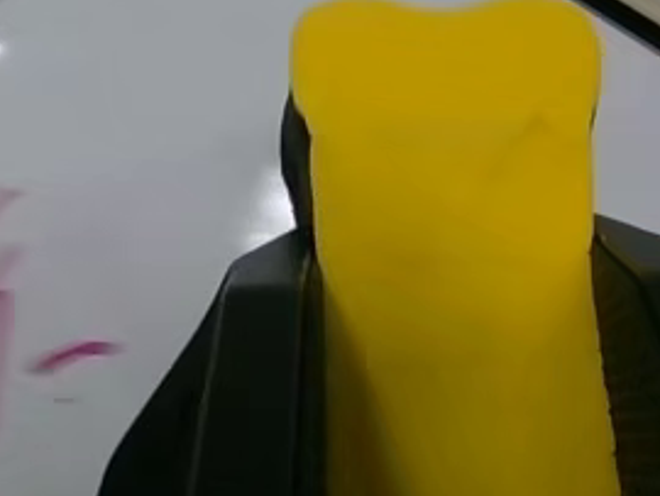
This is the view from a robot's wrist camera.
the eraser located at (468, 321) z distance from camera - 89 millimeters.
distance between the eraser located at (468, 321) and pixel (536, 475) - 15 millimeters.
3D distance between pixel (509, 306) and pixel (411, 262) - 10 millimeters.
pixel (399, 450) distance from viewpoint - 87 millimeters.
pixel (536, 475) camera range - 86 millimeters.
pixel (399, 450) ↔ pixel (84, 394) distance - 80 millimeters.
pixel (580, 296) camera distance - 90 millimeters.
